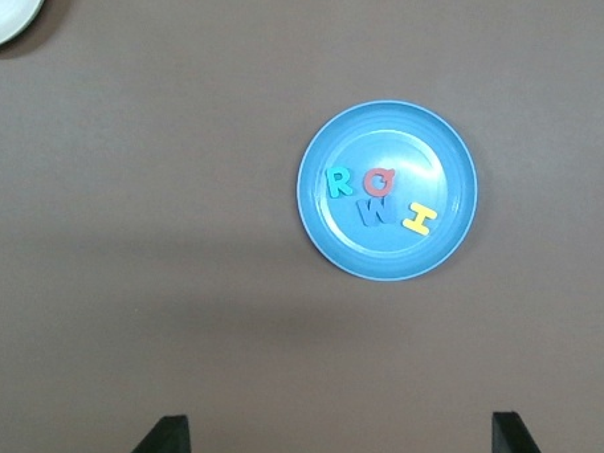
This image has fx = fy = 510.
Question: Does the extended centerline of the gripper come within 5 cm of the blue plate @ 447,232? Reply YES or NO.
Answer: NO.

Question: Along the tool's pointing axis, how far past the tip is the blue plate @ 447,232? Reply in plain English.
Answer: I'd say 41.5 cm.

